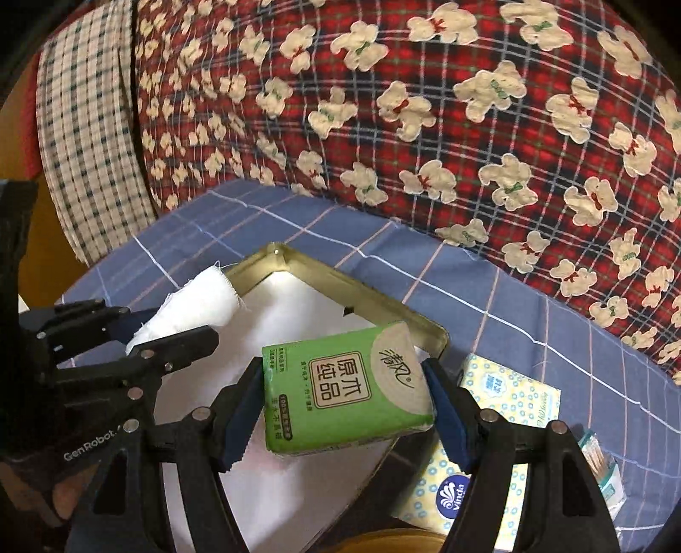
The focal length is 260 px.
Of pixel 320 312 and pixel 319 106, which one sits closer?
pixel 320 312

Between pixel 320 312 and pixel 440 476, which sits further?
pixel 320 312

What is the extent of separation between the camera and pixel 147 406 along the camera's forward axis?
7.3cm

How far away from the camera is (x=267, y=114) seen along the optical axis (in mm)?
333

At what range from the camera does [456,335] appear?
0.25 meters

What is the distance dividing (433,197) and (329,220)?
15.3cm

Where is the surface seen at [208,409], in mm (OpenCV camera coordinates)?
(-46, 39, 74)

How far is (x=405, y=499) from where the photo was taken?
0.11 metres

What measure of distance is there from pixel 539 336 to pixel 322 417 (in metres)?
0.28

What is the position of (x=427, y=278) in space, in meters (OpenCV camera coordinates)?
(0.099, -0.017, 0.300)

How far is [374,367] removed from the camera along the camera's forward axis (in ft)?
0.33

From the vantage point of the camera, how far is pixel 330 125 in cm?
30.3

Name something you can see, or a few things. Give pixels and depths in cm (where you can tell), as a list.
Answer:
- checked cloth (85,128)
- green tissue pack (347,389): 9.5 cm
- white roll (192,304): 12.9 cm

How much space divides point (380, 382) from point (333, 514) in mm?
120

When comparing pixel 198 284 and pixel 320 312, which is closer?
pixel 198 284

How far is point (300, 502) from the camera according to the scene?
0.435 ft

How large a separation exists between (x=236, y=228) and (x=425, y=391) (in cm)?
35.5

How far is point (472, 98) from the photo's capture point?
0.19 m
